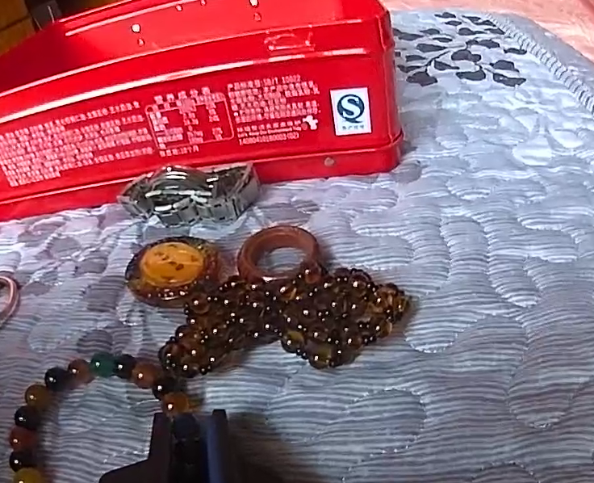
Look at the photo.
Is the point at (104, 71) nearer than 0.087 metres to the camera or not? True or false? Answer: False.
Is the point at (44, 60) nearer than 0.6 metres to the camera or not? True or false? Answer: True.
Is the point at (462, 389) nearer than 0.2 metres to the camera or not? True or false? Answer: True.
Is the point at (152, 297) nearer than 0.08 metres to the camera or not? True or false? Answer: False.
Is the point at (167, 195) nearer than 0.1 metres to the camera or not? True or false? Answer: False.
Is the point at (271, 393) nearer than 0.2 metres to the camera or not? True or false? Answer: True.
